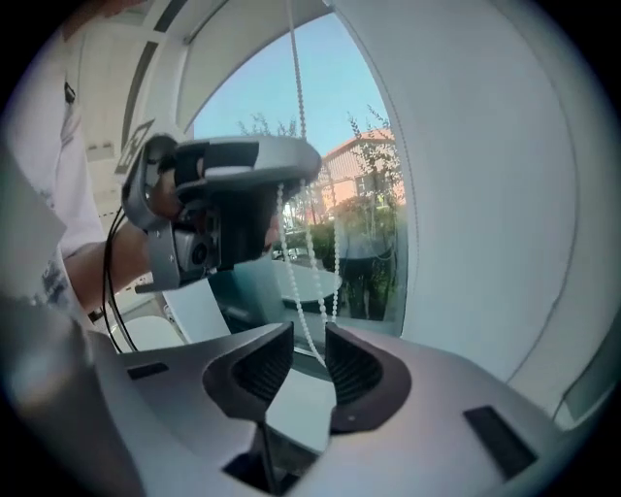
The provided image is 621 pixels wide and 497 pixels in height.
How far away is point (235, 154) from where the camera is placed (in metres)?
0.08

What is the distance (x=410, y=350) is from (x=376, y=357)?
0.063 ft

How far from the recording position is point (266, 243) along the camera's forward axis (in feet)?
0.46

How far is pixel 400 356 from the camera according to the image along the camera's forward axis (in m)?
0.05

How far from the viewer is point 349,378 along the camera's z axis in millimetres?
71

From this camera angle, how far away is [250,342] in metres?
0.07

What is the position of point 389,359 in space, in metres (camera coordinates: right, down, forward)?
(0.035, 0.049, 0.052)

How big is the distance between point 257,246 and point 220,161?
83 millimetres

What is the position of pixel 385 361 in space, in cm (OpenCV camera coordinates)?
(3.3, 4.9, 5.1)

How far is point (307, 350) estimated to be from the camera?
2.193ft

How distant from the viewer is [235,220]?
12.8cm

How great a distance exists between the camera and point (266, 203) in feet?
0.42

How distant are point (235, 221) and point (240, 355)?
0.11m

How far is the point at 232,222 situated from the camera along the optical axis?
0.13m

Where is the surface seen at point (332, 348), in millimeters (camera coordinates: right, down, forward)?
(15, 68, 88)
